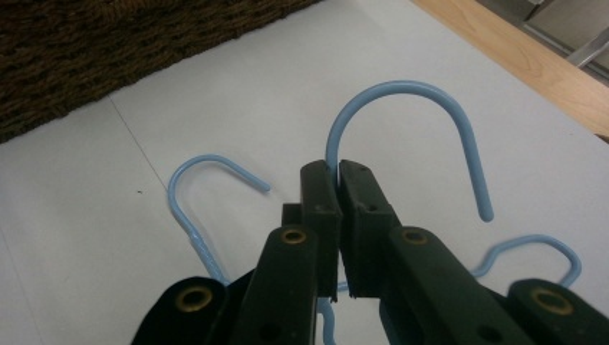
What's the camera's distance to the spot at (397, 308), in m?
I'd estimate 0.067 metres.
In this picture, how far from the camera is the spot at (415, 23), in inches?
Looks like 12.1 inches.
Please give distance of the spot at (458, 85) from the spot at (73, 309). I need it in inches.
~12.6 inches
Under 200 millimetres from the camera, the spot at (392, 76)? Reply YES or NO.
NO
